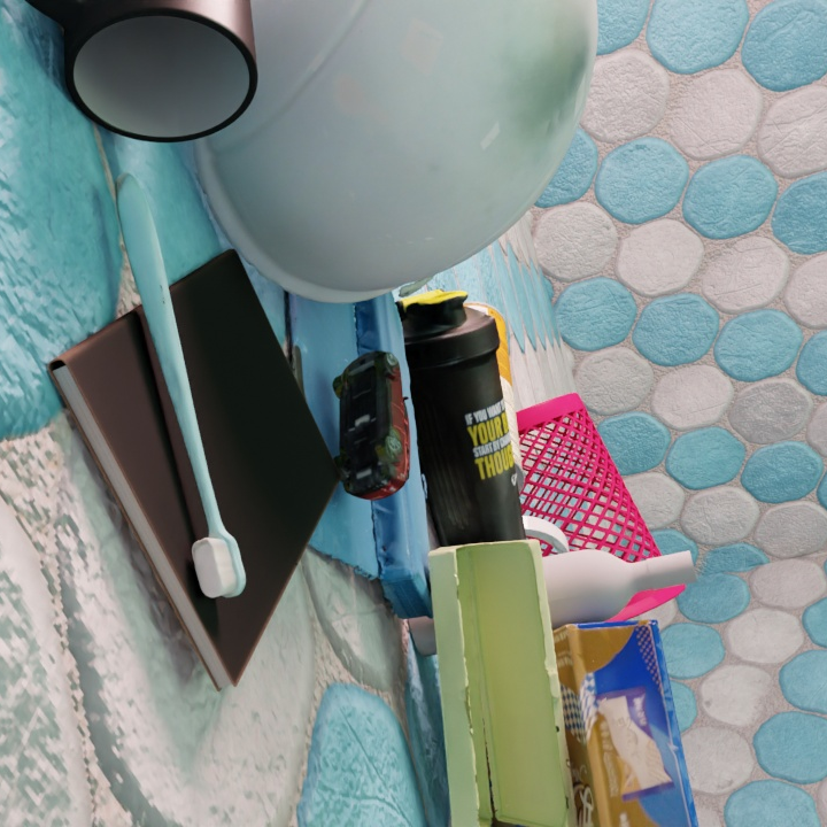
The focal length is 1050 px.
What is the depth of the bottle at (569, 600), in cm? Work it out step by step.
Opposite edges: (407, 622), (695, 565)
Actual size across the line of sight ≈ 20.4 cm
Apparent size = √((695 − 407)² + (622 − 565)²) = 294 px
Distance from the camera = focal length × actual size ÷ apparent size = 1050 × 20.4 ÷ 294 = 72.9 cm
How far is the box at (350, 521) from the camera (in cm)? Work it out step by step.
Opposite edges: (371, 300), (399, 616)
Actual size across the line of sight ≈ 20.7 cm
Apparent size = √((399 − 371)² + (616 − 300)²) = 317 px
Distance from the camera = focal length × actual size ÷ apparent size = 1050 × 20.7 ÷ 317 = 68.6 cm
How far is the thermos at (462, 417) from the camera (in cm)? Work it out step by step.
Opposite edges: (444, 291), (478, 543)
Actual size across the line of sight ≈ 20.7 cm
Apparent size = √((478 − 444)² + (543 − 291)²) = 254 px
Distance from the camera = focal length × actual size ÷ apparent size = 1050 × 20.7 ÷ 254 = 85.6 cm
